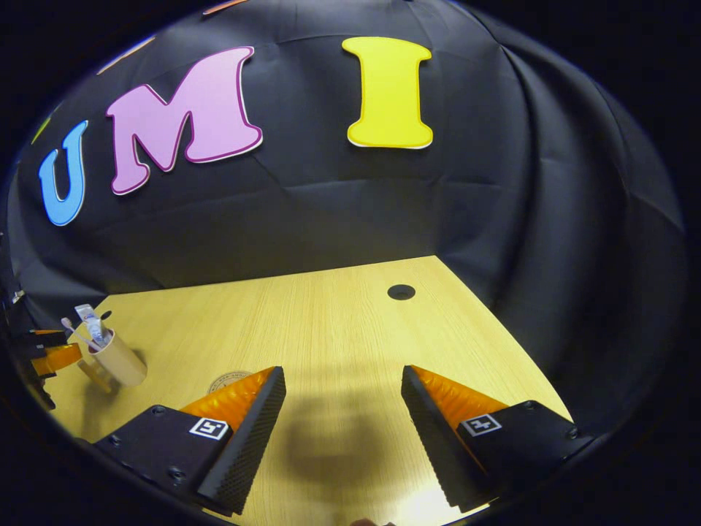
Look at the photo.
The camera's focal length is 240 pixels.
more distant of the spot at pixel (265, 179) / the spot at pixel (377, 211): spot at pixel (377, 211)
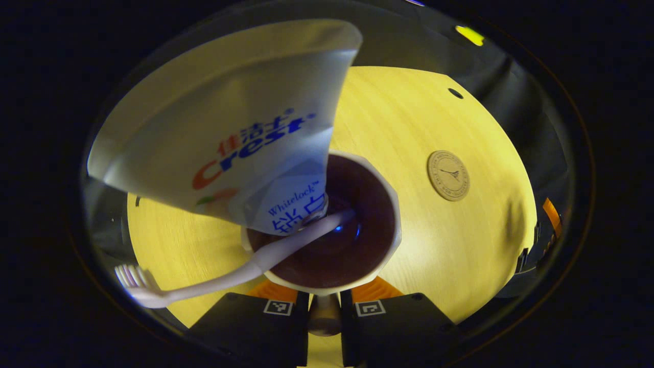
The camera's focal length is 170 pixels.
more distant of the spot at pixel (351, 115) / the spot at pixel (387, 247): spot at pixel (351, 115)
